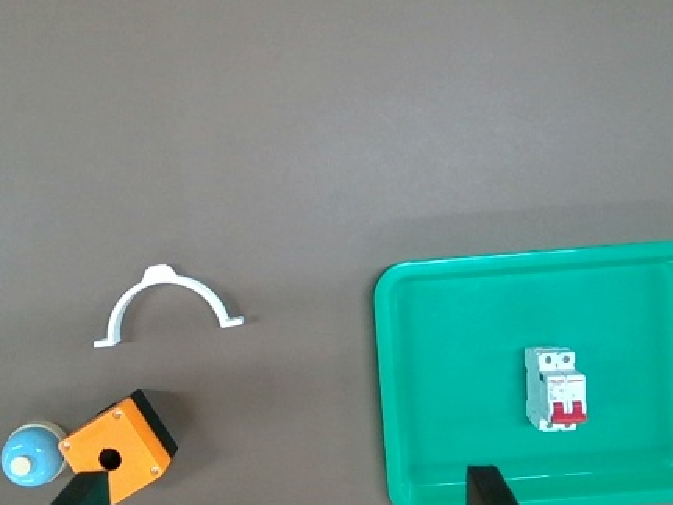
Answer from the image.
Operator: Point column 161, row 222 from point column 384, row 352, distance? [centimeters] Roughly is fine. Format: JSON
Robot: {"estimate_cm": 26}
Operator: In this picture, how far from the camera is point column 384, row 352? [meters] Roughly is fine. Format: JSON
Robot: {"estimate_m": 0.60}
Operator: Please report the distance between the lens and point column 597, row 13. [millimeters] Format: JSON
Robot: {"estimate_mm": 602}
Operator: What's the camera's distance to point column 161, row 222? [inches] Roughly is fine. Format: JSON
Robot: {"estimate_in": 24}
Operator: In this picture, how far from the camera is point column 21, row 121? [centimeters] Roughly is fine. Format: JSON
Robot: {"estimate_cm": 61}
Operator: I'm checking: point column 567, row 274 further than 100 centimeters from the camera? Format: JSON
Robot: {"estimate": false}
